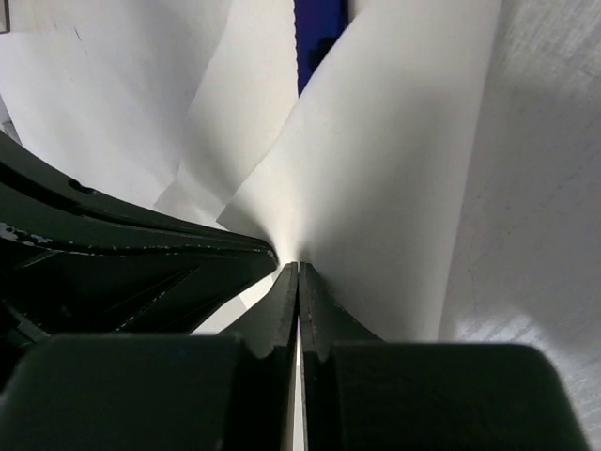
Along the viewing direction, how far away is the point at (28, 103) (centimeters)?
Around 36.9 cm
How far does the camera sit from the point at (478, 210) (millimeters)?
Around 94 mm
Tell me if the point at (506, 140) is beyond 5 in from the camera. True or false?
False
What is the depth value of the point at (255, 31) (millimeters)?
Around 119 mm
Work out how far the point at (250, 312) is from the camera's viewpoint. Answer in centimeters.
Around 9.4 cm
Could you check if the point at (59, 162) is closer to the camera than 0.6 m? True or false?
True
